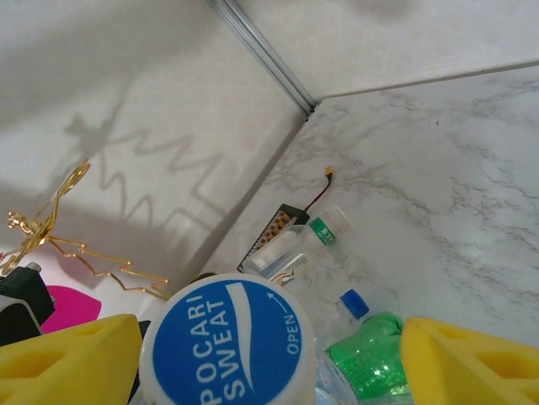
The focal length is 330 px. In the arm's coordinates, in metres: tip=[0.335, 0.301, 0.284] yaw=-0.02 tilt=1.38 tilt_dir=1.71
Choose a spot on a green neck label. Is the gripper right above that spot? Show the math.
Green neck label: at (318, 227)
Spot straight below the gripper: (271, 333)
Offset right in the picture: about -0.096 m, after correcting for the viewing angle (in raw pixels, the point is right of the landing spot)
Offset up in the picture: about 0.288 m
Picture right, in the arm's axes = (cos(yaw), sin(yaw)) = (cos(-0.02), sin(-0.02)) = (1.000, -0.020)
Picture up, in the arm's axes = (-sin(yaw), cos(yaw)) = (0.020, 1.000)
Move = offset right * picture right + offset up * picture up = -0.096 * (1.000, -0.020) + 0.288 * (0.020, 1.000) = (-0.090, 0.290) m
Target = tip + move = (0.335, 0.301) + (-0.090, 0.290) = (0.245, 0.591) m
Length of the move = sqrt((-0.090)^2 + 0.290^2) = 0.304 m
Lined up (within 0.02 m)? 0.304 >= 0.02, so no
